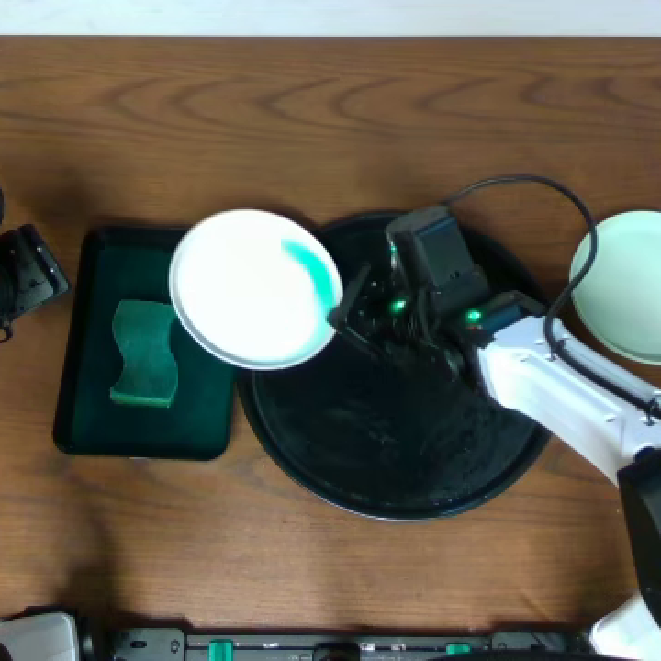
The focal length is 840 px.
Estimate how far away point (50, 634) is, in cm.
64.7
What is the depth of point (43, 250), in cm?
73.0
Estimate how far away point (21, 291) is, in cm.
71.2
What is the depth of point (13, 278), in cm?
70.3
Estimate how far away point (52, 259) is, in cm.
73.1
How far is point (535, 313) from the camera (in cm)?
63.3
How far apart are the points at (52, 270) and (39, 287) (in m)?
0.025
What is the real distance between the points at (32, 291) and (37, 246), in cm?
4.5
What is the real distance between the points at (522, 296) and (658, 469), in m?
0.229
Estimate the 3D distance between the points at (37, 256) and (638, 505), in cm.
51.5
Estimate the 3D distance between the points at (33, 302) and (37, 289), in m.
0.011
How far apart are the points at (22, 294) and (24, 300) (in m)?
0.005
